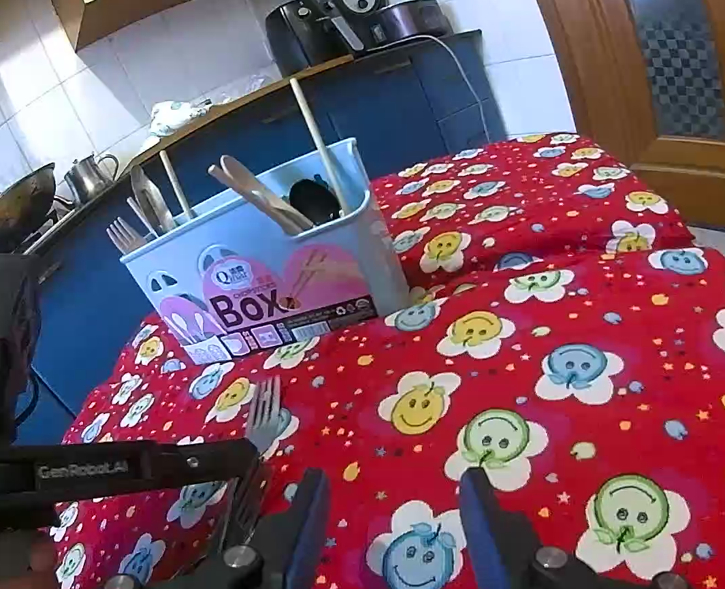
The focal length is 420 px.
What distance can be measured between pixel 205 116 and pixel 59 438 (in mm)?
687

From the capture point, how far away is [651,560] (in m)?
0.082

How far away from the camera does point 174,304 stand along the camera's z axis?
289 millimetres

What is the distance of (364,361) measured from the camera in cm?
23.0

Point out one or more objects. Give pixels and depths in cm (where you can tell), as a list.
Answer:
- wooden door (664, 37)
- box (269, 282): 26.6 cm
- blue counter (391, 99): 109.4 cm
- fork (263, 412): 23.2 cm

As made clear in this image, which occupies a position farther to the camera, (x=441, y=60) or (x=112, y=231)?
(x=441, y=60)

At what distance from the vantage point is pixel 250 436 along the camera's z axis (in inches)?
8.56

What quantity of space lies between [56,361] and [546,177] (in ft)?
2.677

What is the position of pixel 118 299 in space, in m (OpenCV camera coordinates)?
(-0.464, -0.011, 0.702)

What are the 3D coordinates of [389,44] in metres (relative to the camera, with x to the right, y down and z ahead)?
(0.071, -0.831, 1.195)

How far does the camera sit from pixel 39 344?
1.963 feet

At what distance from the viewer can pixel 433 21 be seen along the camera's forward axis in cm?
122.5

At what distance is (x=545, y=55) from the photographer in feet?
3.865

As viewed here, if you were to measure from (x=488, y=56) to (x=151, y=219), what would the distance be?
4.743 feet

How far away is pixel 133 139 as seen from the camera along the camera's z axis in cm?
110.3

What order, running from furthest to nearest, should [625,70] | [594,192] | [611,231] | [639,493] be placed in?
[625,70] → [594,192] → [611,231] → [639,493]

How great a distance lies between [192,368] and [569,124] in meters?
1.462

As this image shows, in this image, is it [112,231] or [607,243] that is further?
[112,231]
